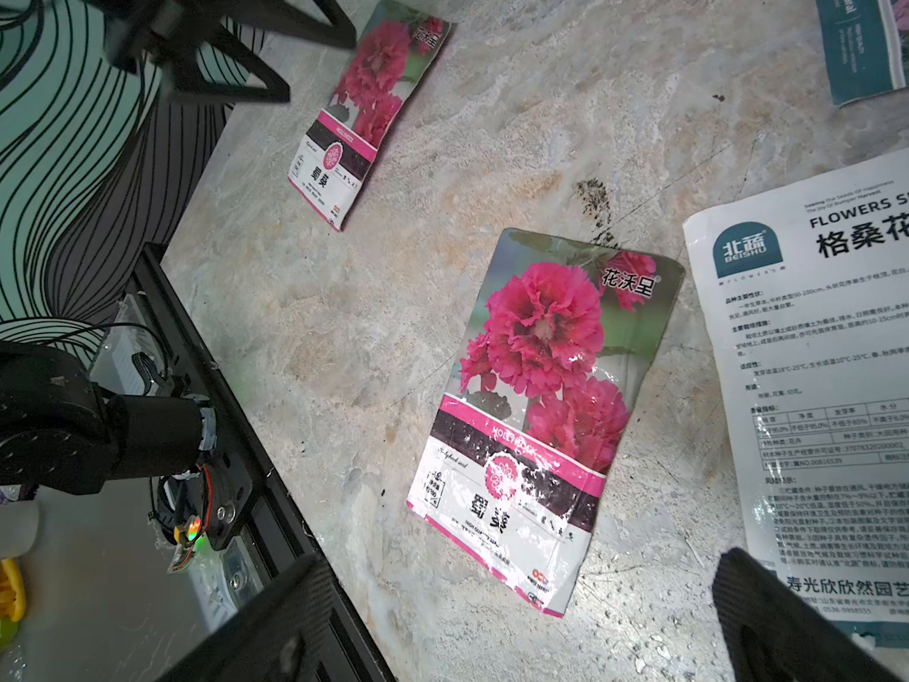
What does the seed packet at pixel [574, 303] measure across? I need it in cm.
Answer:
That'd be about 10.8 centimeters.
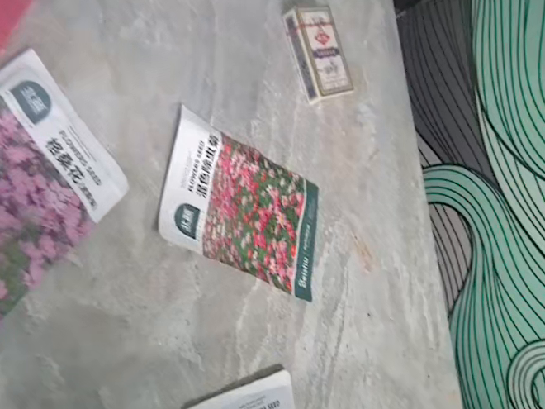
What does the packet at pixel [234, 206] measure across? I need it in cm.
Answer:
That'd be about 10.2 centimeters.
